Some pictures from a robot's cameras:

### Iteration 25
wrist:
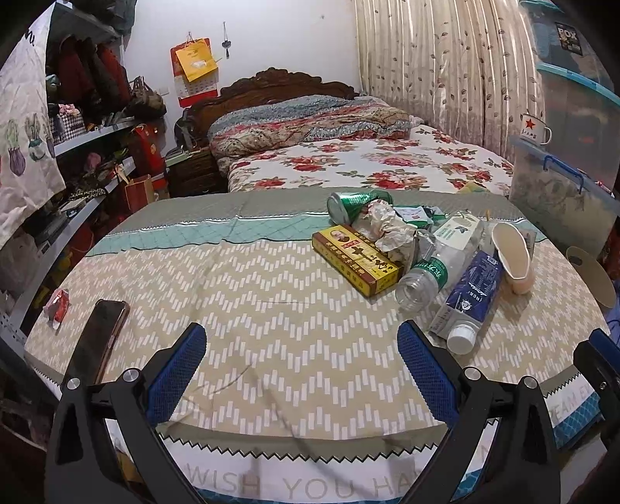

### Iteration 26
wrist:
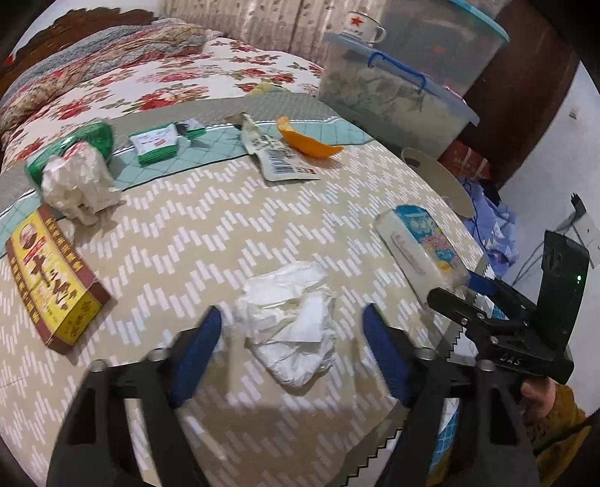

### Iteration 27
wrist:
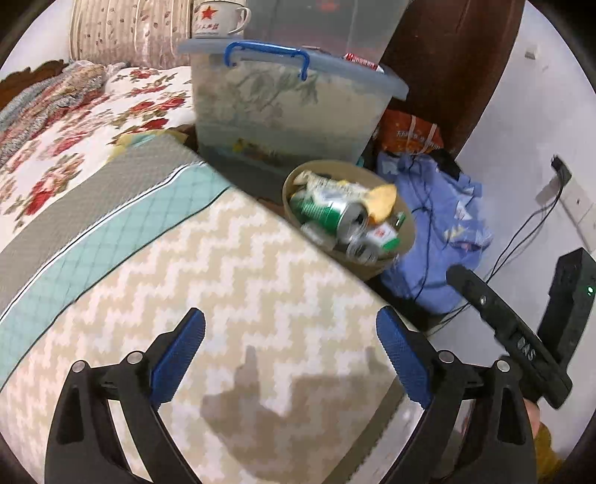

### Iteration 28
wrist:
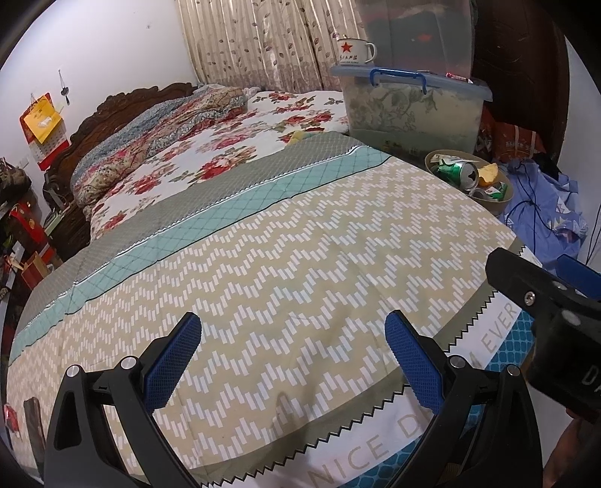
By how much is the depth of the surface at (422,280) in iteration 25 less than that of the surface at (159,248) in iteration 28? 10.6 cm
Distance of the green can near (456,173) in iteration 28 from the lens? 32.1 cm
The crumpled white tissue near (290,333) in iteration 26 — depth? 11.9 cm
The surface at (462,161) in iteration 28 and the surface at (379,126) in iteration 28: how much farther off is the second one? 25.5 cm
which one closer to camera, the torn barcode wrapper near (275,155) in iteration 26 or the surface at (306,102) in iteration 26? The torn barcode wrapper near (275,155) in iteration 26
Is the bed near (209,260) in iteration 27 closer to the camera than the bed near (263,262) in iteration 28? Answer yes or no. Yes
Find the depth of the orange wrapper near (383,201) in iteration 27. 33.6 cm
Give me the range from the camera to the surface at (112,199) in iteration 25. 116.8 cm
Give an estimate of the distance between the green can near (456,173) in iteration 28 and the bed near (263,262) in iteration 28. 36.5 cm
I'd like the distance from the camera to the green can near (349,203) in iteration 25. 34.9 cm
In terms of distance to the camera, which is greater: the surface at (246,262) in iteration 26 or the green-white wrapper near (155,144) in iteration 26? The green-white wrapper near (155,144) in iteration 26
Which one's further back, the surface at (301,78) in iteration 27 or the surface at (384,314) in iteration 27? The surface at (301,78) in iteration 27
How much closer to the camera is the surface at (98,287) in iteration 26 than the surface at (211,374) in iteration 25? 9.6 cm
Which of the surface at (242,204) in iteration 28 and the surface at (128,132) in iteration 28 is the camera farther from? The surface at (128,132) in iteration 28
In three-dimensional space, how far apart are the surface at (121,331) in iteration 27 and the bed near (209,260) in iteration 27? 11.2 cm
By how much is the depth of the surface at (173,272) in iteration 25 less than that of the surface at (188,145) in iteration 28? 75.1 cm
